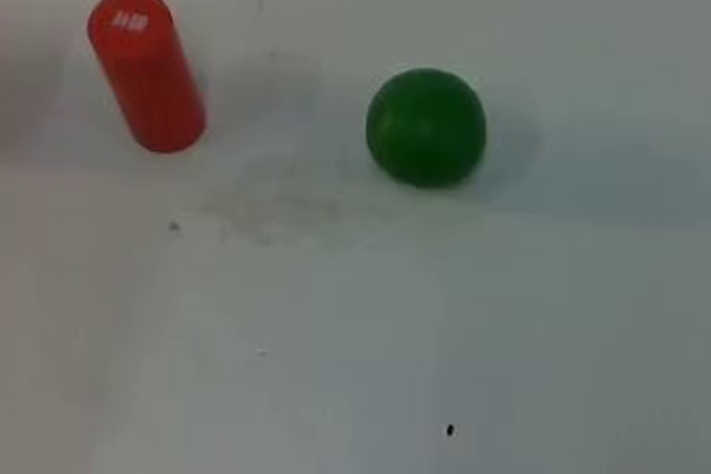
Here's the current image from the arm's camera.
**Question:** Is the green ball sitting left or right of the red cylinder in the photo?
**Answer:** right

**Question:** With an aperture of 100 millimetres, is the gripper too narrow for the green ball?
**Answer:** No.

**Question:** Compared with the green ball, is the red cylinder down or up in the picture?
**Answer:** up

